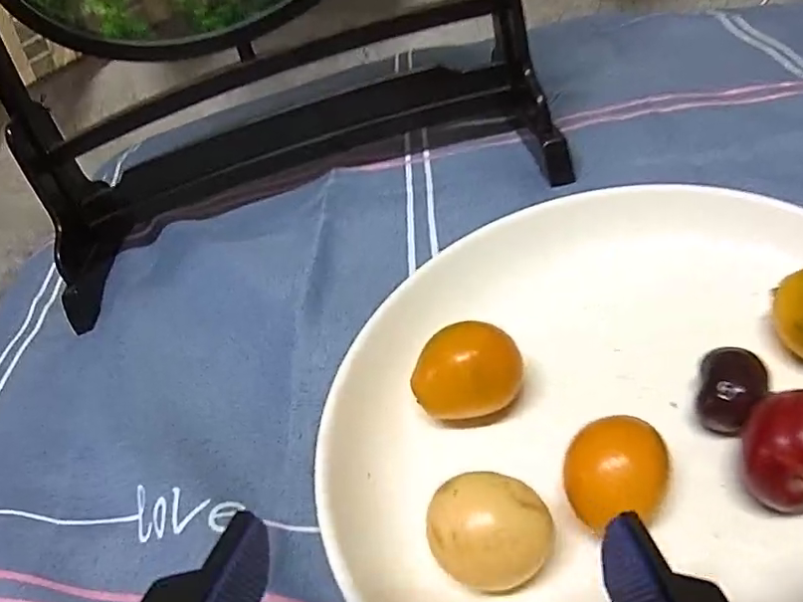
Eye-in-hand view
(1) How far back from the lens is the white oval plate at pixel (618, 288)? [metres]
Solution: 0.264 metres
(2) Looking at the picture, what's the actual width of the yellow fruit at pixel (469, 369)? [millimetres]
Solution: 42 millimetres
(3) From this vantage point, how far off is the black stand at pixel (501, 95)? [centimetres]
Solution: 38.2 centimetres
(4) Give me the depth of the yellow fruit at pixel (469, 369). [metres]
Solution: 0.218 metres
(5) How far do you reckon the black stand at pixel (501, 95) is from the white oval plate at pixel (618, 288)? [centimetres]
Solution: 19.1 centimetres
